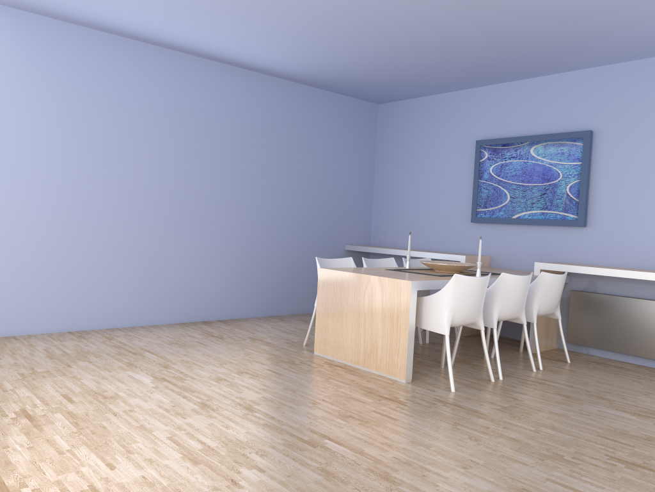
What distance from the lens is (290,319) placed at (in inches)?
249

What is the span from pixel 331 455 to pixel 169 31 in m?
3.96

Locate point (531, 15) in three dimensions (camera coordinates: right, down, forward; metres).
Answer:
(1.50, -1.70, 4.18)

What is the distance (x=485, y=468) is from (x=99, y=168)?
4159 mm

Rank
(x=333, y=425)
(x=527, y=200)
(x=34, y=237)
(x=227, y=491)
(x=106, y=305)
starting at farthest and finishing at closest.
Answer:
1. (x=527, y=200)
2. (x=106, y=305)
3. (x=34, y=237)
4. (x=333, y=425)
5. (x=227, y=491)

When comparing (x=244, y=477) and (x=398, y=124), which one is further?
(x=398, y=124)

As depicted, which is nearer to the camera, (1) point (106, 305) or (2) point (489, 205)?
(1) point (106, 305)

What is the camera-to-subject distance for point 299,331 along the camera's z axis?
567 cm

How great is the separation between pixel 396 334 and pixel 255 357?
46.4 inches

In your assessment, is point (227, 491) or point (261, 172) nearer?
point (227, 491)

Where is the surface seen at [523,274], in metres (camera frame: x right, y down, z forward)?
(1.83, 0.27, 5.29)

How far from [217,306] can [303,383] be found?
2.45 meters

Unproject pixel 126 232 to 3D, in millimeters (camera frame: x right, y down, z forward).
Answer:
(-1898, -124, 5352)

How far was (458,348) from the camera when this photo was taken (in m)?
5.26

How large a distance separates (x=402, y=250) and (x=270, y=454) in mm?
4135

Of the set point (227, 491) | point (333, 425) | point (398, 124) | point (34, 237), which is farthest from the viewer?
point (398, 124)

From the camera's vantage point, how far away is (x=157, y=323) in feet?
18.4

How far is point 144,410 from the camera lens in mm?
3117

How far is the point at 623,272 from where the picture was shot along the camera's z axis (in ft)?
15.3

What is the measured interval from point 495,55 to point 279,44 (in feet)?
6.46

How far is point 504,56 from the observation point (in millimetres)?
5158

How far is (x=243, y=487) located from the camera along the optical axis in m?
2.28

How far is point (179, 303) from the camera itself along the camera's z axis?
576 cm
